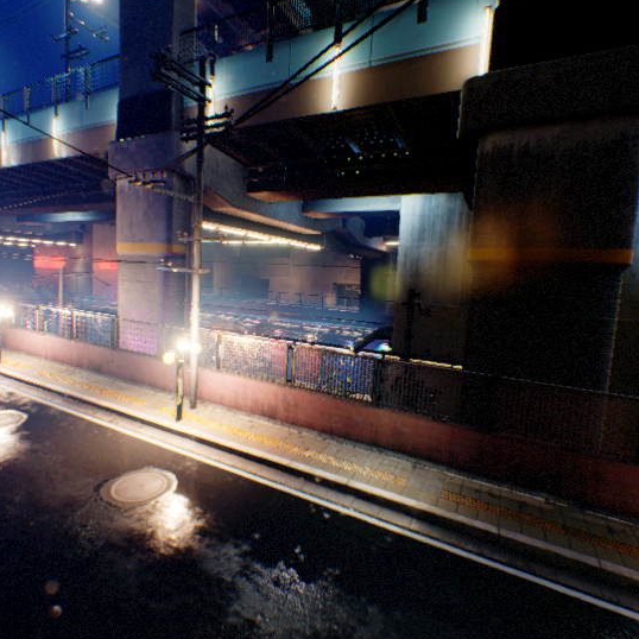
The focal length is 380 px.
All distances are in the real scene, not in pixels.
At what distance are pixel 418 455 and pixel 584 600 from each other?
3.82 metres

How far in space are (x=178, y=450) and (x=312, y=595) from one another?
5053mm

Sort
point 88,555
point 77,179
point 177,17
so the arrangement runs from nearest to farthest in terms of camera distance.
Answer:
1. point 88,555
2. point 177,17
3. point 77,179

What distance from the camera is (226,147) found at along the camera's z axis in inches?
604

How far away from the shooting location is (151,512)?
6.75m

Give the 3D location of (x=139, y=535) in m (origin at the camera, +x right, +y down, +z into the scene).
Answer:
(-2.97, 3.54, 6.17)

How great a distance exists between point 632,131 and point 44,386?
17.6 metres

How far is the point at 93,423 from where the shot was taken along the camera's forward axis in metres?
10.2

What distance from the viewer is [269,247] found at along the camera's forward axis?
61.6 m

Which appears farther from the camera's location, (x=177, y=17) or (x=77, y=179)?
(x=77, y=179)

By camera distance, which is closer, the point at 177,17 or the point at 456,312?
the point at 177,17

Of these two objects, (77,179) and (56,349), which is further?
(77,179)

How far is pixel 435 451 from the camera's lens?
901 centimetres

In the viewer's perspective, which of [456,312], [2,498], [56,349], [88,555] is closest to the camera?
[88,555]

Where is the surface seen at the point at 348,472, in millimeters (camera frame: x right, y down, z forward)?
(605, 3285, 8331)

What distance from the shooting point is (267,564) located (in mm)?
5806

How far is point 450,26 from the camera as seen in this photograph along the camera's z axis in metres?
10.2

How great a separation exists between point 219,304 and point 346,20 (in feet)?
90.0

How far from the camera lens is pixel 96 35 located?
64.4 ft

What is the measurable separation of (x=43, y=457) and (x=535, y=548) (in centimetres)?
986

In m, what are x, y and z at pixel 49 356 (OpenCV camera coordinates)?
(-11.54, 1.60, 15.60)

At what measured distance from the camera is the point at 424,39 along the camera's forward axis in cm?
1053

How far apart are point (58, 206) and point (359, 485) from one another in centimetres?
2650
